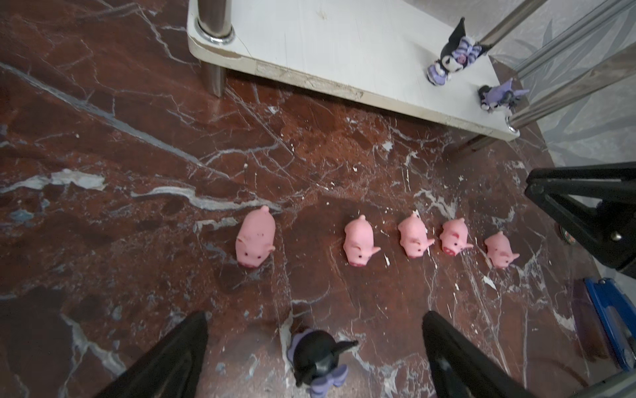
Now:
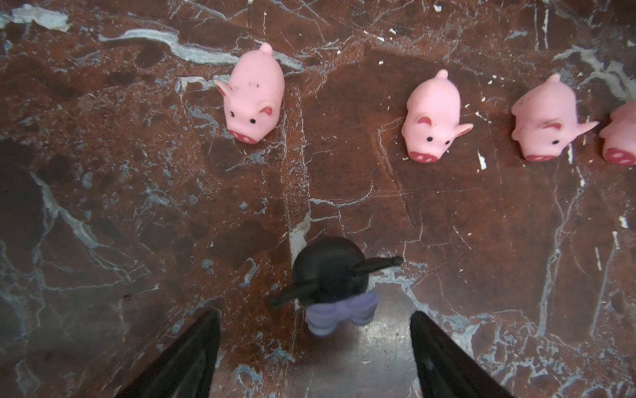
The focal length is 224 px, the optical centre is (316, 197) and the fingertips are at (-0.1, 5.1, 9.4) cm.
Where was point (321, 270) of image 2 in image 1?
[314, 356]
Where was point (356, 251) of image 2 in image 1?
[330, 337]
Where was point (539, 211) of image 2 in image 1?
[418, 287]
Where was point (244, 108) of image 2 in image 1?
[255, 250]
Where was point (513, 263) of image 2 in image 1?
[410, 323]
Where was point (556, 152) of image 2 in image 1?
[420, 254]
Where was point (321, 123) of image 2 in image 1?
[295, 246]
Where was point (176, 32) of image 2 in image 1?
[193, 188]
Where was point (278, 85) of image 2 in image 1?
[273, 231]
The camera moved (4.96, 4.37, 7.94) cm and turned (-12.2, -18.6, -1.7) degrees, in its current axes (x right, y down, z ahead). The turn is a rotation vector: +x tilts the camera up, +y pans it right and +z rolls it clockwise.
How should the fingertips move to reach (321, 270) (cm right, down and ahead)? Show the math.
Same point in image 1: (314, 356)
Lens distortion: small
Without the rotation = (314, 356) rotated by (12.2, 18.6, 1.7) degrees = (381, 299)
Shift in x = 381 - 321 = 60 px
Pixels from centre = 381 - 316 = 65 px
Depth = (focal length * move right - pixels from centre * move ahead) / shift = (224 * 4.96 - 65 * 7.94) / 60 = (1111.04 - 516.1) / 60 = 594.94 / 60 = 9.9 cm
Right of the camera ~ 0.2 cm
Down from the camera ~ 3.0 cm
Offset = (right, down, depth) - fingertips = (0.2, 3.0, 9.9) - (-0.1, 5.1, 9.4) = (0.3, -2.1, 0.5) cm
Would the fingertips close on that exact spot? maybe
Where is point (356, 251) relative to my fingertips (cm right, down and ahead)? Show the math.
Same point in image 1: (330, 337)
Lens distortion: small
Without the rotation = (330, 337) rotated by (12.2, 18.6, 1.7) degrees = (398, 286)
Shift in x = 398 - 356 = 42 px
Pixels from centre = 398 - 316 = 82 px
Depth = (focal length * move right - pixels from centre * move ahead) / shift = (224 * 4.96 - 82 * 7.94) / 42 = (1111.04 - 651.08) / 42 = 459.96 / 42 = 11.0 cm
Right of the camera = (x - centre x) * depth / focal length = (356 - 316) * 11.0 / 224 = 2.0 cm
Down from the camera = (y - centre y) * depth / focal length = (251 - 197) * 11.0 / 224 = 2.7 cm
Offset = (right, down, depth) - fingertips = (2.0, 2.7, 11.0) - (-0.1, 5.1, 9.4) = (2.1, -2.4, 1.6) cm
Would the fingertips close on that exact spot? no
